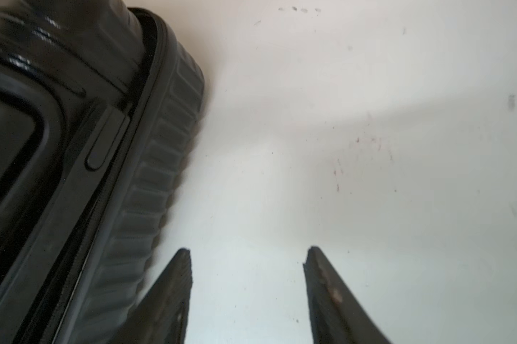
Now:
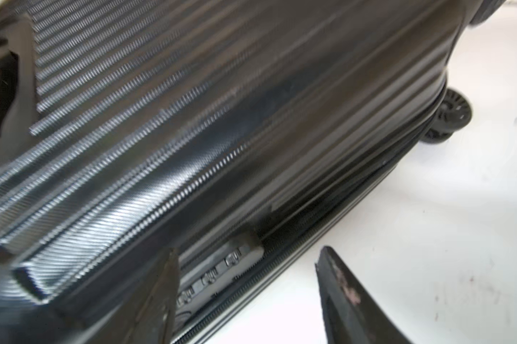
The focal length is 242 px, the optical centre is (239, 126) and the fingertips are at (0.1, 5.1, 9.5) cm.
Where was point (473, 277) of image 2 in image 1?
[358, 138]
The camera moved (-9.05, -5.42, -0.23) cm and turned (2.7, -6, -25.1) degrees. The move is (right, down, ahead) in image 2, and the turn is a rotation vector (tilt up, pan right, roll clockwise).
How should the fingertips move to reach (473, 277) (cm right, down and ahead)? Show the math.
In image 1: (358, 138)
Lens distortion: small
With the camera's turn undone = (358, 138) rotated by (-2.7, 6, 25.1) degrees = (371, 209)
Shift in x = 371 - 473 = -102 px
Pixels from centre = 371 - 239 = 132 px
Depth = (focal length * move right - pixels from centre * move ahead) / shift = (242 * (-9.05) - 132 * (-0.23)) / (-102) = (-2190.1 - (-30.36)) / (-102) = -2159.74 / (-102) = 21.2 cm
Right of the camera ~ 20.5 cm
Down from the camera ~ 12.3 cm
From the fingertips = (right, down, depth) - fingertips = (20.5, 12.3, 21.2) - (0.1, 5.1, 9.5) = (20.4, 7.2, 11.7) cm
Between the fingers? no
